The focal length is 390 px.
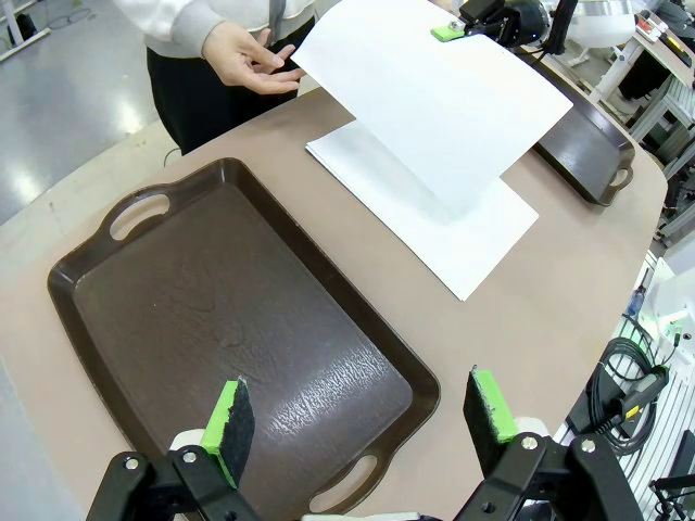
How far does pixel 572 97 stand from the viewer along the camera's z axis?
705 millimetres

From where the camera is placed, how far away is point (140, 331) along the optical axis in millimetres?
383

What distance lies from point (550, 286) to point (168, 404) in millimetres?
504

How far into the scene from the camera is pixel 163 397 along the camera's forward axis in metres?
0.358

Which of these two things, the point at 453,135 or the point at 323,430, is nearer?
the point at 323,430

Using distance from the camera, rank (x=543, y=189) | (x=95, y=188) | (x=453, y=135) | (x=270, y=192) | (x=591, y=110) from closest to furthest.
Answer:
(x=453, y=135) < (x=270, y=192) < (x=543, y=189) < (x=591, y=110) < (x=95, y=188)

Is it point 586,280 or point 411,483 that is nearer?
point 411,483

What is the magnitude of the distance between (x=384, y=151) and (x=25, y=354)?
0.553m

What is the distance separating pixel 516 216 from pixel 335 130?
0.972ft

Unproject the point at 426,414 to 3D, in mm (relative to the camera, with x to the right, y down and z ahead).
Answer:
(83, 155, 379)

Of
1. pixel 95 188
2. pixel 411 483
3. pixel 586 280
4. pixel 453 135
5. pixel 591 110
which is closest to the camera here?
pixel 411 483

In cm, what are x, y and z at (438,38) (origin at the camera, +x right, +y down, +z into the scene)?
(11.1, -27.0, 40.7)

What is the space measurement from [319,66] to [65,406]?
0.512 m

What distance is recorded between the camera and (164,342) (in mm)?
383

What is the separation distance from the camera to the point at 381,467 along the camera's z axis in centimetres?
34.6

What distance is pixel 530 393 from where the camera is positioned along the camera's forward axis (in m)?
0.429

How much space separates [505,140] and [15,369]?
0.629 meters

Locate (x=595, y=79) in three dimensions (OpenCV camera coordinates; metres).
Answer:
(2.056, -1.512, 2.505)

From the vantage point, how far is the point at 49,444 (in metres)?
0.310

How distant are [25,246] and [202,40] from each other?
142.9cm

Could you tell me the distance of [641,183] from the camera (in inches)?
26.05

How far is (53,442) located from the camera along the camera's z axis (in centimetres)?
31.3

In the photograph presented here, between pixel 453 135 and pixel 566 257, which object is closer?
pixel 453 135
